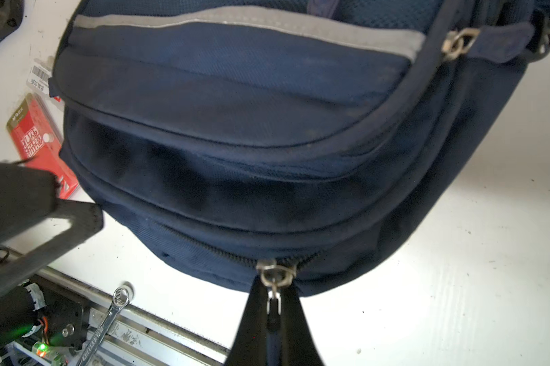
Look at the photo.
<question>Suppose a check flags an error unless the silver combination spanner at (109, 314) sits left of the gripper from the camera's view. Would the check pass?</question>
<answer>yes</answer>
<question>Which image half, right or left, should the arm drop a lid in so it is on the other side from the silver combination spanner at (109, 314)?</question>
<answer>right</answer>
